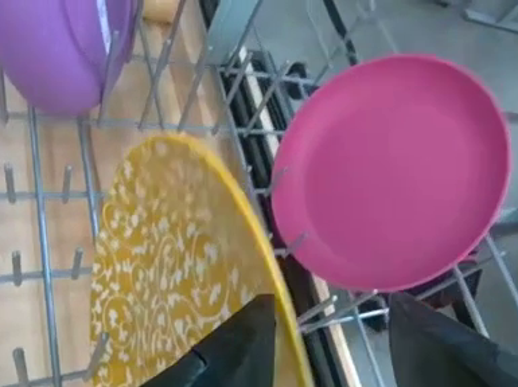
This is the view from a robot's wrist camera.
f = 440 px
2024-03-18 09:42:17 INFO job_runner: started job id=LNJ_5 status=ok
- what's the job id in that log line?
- it's LNJ_5
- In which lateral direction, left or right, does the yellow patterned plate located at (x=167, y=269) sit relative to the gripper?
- Left
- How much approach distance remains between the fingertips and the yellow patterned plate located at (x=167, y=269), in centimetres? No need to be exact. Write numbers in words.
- Six centimetres
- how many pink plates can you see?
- there's one pink plate.
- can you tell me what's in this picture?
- it shows a metal wire dish rack holding a yellow patterned plate and a pink plate, with a purple item in the corner and dark gripper fingers at the bottom.
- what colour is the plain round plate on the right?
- it's bright pink.
